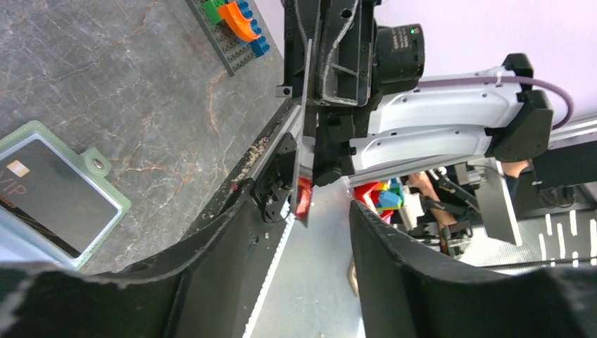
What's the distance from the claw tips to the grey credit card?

8.3 in

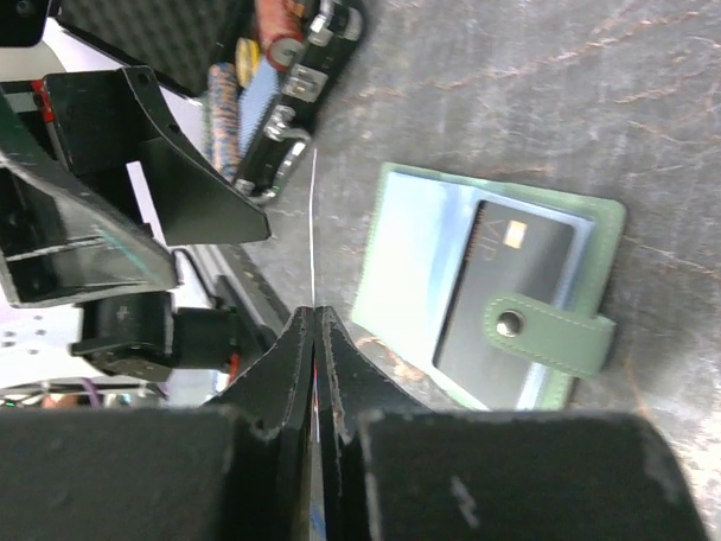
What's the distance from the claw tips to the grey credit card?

4.3 in

